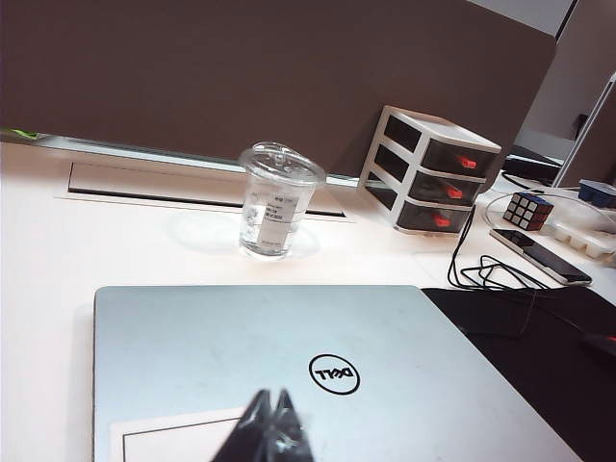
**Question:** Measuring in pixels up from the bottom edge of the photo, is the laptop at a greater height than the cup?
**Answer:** no

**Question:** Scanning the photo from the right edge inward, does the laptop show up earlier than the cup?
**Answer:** yes

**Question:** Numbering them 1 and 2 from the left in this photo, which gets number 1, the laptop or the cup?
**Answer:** the cup

